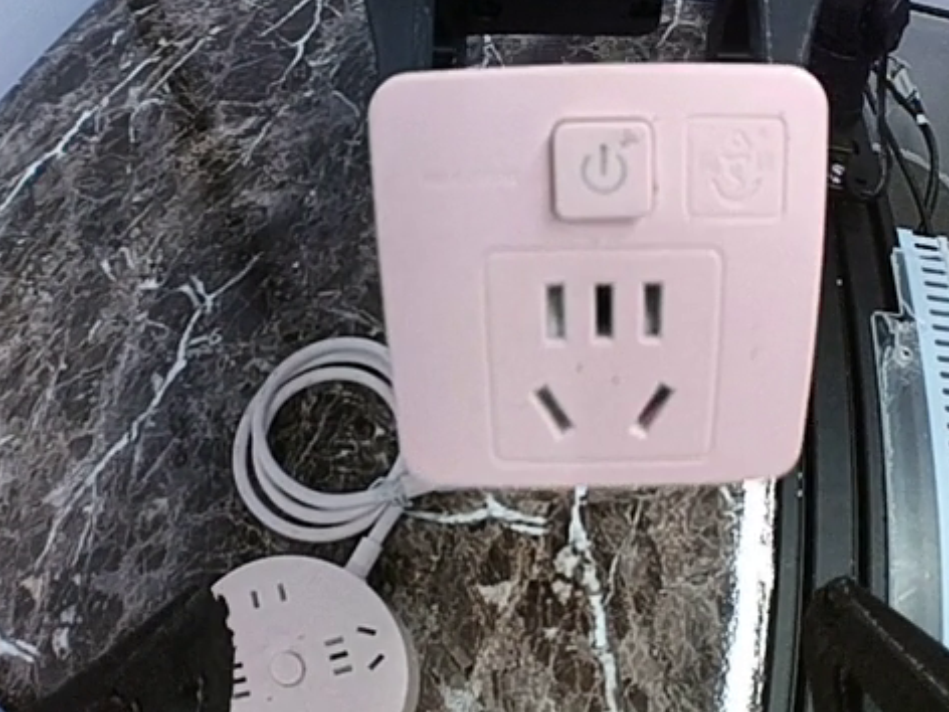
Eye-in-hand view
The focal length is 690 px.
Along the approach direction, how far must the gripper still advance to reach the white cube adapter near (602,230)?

Estimated 17mm.

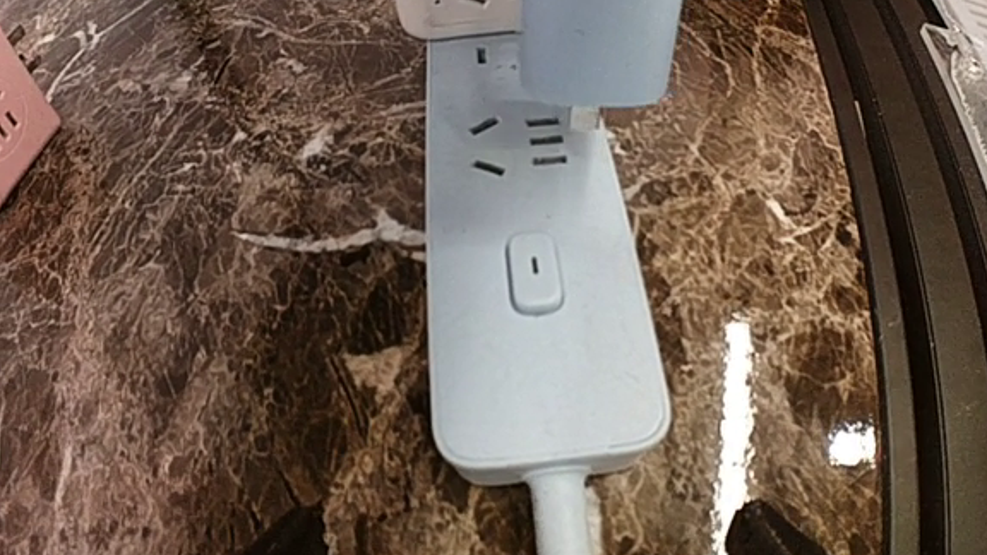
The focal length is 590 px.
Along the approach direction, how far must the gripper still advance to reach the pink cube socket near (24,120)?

Estimated 109mm.

